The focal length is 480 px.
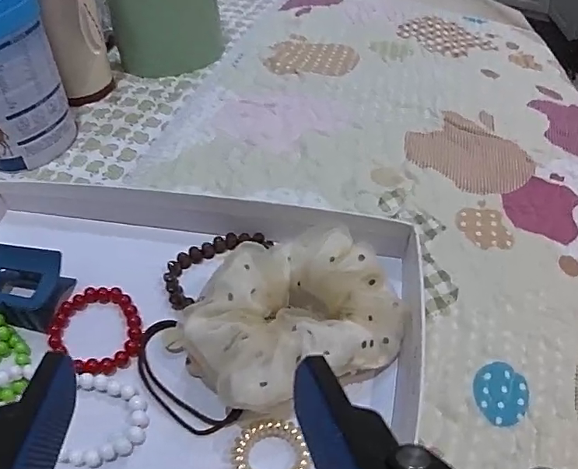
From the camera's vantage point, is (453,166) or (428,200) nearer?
(428,200)

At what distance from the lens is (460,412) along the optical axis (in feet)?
0.82

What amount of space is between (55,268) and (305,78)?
34.0 cm

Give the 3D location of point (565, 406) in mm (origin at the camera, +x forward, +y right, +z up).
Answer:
(249, 180, -103)

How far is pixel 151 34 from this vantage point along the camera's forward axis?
481 mm

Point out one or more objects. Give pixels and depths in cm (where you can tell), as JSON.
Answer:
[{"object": "round table", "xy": [474, 145], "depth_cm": 42.3}, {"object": "dark brown bead bracelet", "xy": [200, 255]}, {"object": "white bead bracelet", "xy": [109, 425]}]

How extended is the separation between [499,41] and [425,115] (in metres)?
0.27

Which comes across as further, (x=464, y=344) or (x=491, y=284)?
(x=491, y=284)

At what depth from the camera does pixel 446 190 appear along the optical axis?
380 mm

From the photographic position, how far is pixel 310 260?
271mm

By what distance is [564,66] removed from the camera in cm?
228.8

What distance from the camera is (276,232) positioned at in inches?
13.04

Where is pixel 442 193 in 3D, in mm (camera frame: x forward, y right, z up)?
(377, 127, 33)

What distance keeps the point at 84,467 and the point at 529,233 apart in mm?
352

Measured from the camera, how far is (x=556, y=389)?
25.8cm

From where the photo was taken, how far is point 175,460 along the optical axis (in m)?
0.23

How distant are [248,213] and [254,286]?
83 mm

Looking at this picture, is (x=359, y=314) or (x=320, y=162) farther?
(x=320, y=162)
